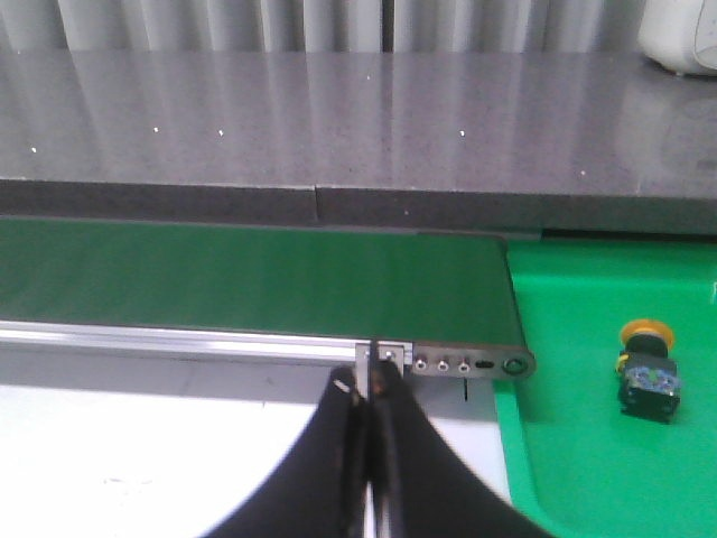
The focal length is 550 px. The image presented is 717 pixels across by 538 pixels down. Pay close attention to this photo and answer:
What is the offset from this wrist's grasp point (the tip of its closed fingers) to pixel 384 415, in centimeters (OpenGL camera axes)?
(0.2, 0.6, 2.6)

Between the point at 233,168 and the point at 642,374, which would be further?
the point at 233,168

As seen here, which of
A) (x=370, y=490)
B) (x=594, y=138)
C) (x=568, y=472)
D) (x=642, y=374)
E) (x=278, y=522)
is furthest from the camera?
(x=594, y=138)

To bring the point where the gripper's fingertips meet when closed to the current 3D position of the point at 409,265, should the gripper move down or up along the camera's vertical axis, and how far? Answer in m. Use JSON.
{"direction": "up", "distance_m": 0.024}

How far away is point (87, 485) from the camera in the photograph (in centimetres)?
36.7

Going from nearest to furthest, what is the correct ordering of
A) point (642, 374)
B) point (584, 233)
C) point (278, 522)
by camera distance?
point (278, 522) → point (642, 374) → point (584, 233)

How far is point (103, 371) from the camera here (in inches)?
18.08

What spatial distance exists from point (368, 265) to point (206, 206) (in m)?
0.200

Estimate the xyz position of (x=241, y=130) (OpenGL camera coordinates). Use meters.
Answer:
(-0.140, 0.155, -0.685)

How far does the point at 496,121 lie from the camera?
69.4 centimetres

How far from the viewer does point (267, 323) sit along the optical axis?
15.70 inches

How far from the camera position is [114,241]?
0.500m

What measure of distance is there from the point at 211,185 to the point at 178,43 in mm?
690

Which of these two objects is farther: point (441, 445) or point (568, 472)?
point (568, 472)

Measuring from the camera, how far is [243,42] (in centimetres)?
108.7

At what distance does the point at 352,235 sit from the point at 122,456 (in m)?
0.250

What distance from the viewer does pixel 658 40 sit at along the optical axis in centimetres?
85.2

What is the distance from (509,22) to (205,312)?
85.7 centimetres

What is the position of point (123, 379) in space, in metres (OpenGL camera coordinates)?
(-0.188, -0.100, -0.451)

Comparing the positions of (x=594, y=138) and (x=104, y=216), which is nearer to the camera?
(x=104, y=216)

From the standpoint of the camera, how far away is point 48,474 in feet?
1.228

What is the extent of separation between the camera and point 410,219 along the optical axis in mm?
546

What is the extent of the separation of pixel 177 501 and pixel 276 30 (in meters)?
0.915

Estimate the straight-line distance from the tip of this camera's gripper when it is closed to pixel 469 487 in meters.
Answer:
0.047

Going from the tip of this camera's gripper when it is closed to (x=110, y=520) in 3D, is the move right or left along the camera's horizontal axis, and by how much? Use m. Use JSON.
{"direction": "left", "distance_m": 0.155}

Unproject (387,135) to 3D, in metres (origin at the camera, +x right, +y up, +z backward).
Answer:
(0.039, 0.145, -0.662)

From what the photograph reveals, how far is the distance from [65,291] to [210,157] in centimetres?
23.0
